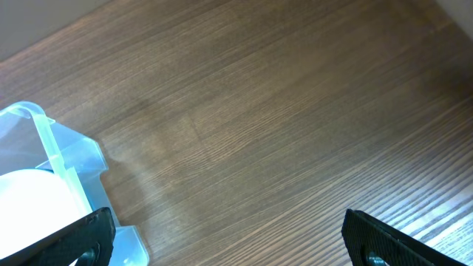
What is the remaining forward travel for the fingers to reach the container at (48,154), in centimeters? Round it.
Approximately 16 centimeters.

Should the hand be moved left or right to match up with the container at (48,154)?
Left.

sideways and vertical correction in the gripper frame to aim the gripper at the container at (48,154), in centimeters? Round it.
21 centimeters left, 6 centimeters down.

